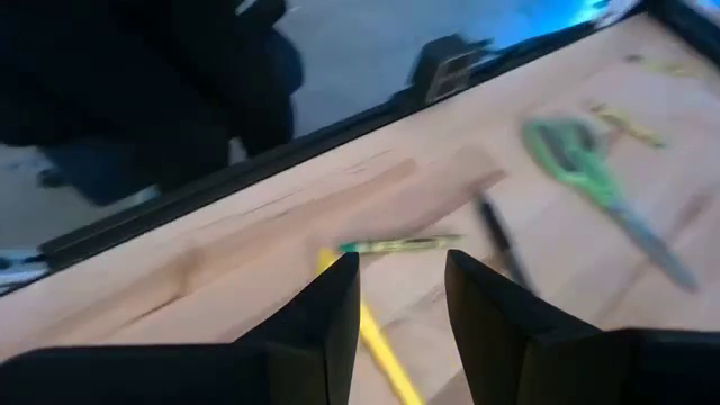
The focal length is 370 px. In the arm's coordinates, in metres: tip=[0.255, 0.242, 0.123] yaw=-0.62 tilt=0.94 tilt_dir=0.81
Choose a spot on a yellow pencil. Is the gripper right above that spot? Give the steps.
Yellow pencil: at (377, 336)
Going straight down, the gripper lands at: (342, 348)
Error right in the picture ≈ 0.020 m
Error up in the picture ≈ 0.006 m
Picture right, in the arm's axes = (cos(yaw), sin(yaw)) = (cos(-0.62), sin(-0.62)) = (0.814, -0.581)
Picture up, in the arm's axes = (-sin(yaw), cos(yaw)) = (0.581, 0.814)
Move = error right · picture right + error up · picture up = 0.020 · (0.814, -0.581) + 0.006 · (0.581, 0.814) = (0.020, -0.007) m
New position = tip + move = (0.255, 0.242) + (0.020, -0.007) = (0.275, 0.235) m
Distance to move = √(0.020² + (-0.007)²) = 0.021 m
Lined up (within 0.02 m)? 0.021 ≥ 0.02, so no
